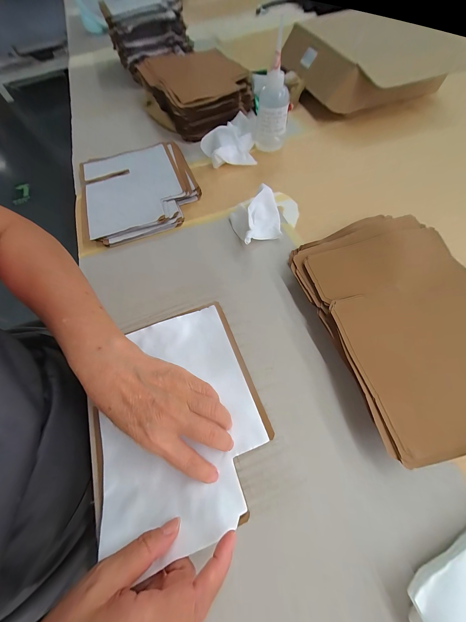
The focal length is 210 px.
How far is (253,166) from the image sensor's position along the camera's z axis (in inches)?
17.54

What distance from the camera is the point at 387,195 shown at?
501 mm

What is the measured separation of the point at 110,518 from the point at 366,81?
851 mm

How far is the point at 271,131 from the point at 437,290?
0.423 metres

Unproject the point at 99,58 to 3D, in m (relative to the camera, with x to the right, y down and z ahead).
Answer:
(-0.435, -0.818, 0.681)

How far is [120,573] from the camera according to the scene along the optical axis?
15.9cm

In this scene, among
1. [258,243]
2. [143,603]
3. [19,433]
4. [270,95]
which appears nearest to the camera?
[143,603]

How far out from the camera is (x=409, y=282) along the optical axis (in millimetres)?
270

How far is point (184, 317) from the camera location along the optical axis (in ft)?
0.982

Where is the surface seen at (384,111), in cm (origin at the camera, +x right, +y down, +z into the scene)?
(37.0, -48.5, 51.1)

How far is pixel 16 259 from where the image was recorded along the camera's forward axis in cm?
22.0

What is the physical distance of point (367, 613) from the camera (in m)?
0.181

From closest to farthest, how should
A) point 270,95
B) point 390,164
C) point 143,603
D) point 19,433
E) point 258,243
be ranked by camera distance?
point 143,603 < point 19,433 < point 258,243 < point 270,95 < point 390,164

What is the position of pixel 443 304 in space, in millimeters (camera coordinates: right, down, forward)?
(258, -7, 258)

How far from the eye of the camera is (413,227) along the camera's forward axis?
303 mm

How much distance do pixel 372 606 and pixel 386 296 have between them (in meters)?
0.296

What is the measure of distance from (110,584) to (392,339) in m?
0.340

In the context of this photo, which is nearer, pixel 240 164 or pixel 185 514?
pixel 185 514

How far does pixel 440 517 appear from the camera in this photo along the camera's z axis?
7.98 inches

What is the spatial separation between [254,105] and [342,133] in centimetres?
22.5

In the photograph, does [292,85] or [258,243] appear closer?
[258,243]

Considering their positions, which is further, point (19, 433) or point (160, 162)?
point (160, 162)

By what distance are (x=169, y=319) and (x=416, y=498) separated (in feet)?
1.099
